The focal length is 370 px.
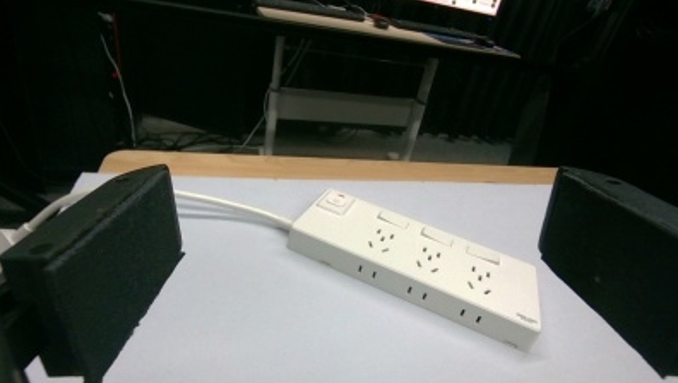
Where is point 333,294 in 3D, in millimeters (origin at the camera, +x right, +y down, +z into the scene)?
(-5, 85, 303)

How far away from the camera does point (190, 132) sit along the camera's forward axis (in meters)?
1.963

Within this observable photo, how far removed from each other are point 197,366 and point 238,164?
0.312 metres

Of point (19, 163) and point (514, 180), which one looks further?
point (19, 163)

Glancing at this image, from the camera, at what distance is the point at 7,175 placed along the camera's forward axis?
1162 millimetres

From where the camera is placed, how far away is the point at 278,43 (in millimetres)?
1644

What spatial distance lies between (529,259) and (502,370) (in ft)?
0.545

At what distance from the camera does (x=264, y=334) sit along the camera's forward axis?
25.8 centimetres

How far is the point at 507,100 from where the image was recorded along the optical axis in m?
2.719

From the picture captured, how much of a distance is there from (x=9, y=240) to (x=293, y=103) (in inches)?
61.95

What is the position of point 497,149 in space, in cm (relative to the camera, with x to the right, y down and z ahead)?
(118.2, -31.3, 279.0)

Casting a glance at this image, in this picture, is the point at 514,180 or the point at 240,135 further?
the point at 240,135

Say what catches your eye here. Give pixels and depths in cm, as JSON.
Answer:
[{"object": "strip", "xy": [416, 267], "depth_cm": 31.5}]

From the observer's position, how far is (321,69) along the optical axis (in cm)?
208.6

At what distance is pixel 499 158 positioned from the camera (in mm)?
2622

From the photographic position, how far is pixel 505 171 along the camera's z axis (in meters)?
0.650

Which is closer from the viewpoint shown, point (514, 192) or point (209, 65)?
point (514, 192)

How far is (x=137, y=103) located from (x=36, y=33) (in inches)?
35.34
